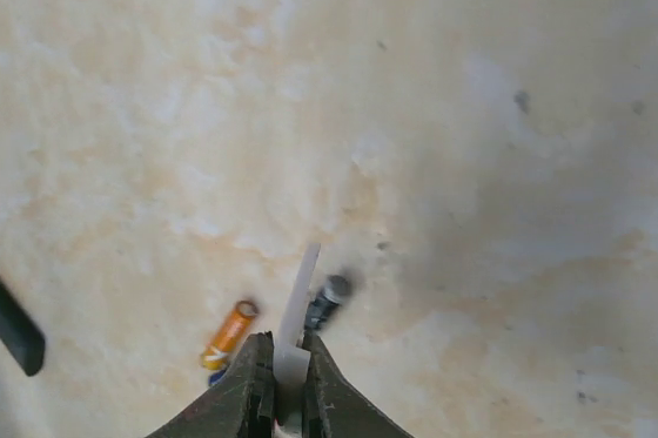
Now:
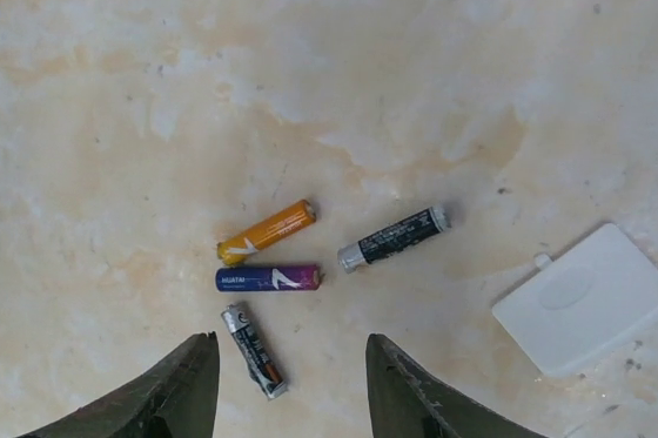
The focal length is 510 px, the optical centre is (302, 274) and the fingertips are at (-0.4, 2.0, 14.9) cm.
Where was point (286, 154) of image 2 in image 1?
[220, 264]
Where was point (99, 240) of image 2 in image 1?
[144, 365]
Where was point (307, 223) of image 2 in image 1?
[248, 321]
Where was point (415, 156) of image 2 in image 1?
[303, 236]
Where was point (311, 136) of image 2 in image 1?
[230, 244]
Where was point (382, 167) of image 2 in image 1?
[284, 253]
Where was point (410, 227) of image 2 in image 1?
[312, 307]
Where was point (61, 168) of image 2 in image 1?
[106, 316]
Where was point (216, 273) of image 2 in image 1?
[209, 378]
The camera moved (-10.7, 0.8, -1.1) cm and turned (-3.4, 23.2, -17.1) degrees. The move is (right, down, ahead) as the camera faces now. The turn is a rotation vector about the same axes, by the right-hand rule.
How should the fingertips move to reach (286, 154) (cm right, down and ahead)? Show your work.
Match in image 1: (220, 264)
Lens distortion: small
With the camera's turn undone = (220, 264) rotated by (3.4, -23.2, 17.1) degrees = (-5, 167)
Disparity in x = -5 - 286 = -291 px
Pixels from centre = -5 - 302 = -307 px
Depth = (focal length * move right - pixels from centre * move ahead) / disparity = (510 * (-10.7) - (-307) * (-1.1)) / (-291) = (-5457 - 337.7) / (-291) = -5794.7 / (-291) = 19.9 cm
Right of the camera = (x - centre x) * depth / focal length = (286 - 302) * 19.9 / 510 = -0.6 cm
Down from the camera = (y - centre y) * depth / focal length = (154 - 274) * 19.9 / 510 = -4.7 cm
From the fingertips = (right, down, depth) - fingertips = (-0.6, -4.7, 19.9) - (-0.4, 2.0, 14.9) = (-0.2, -6.7, 5.0) cm
Between the fingers? no
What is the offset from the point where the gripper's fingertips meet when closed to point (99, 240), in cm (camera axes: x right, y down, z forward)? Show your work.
Match in image 1: (144, 365)
Lens distortion: small
With the camera's turn undone = (144, 365) rotated by (3.4, -23.2, 17.1) degrees = (-150, 254)
Disparity in x = -150 - 99 = -249 px
Pixels from centre = -150 - 302 = -452 px
Depth = (focal length * move right - pixels from centre * move ahead) / disparity = (510 * (-10.7) - (-452) * (-1.1)) / (-249) = (-5457 - 497.2) / (-249) = -5954.2 / (-249) = 23.9 cm
Right of the camera = (x - centre x) * depth / focal length = (99 - 302) * 23.9 / 510 = -9.5 cm
Down from the camera = (y - centre y) * depth / focal length = (240 - 274) * 23.9 / 510 = -1.6 cm
From the fingertips = (right, down, depth) - fingertips = (-9.5, -1.6, 23.9) - (-0.4, 2.0, 14.9) = (-9.1, -3.6, 9.0) cm
Between the fingers? no
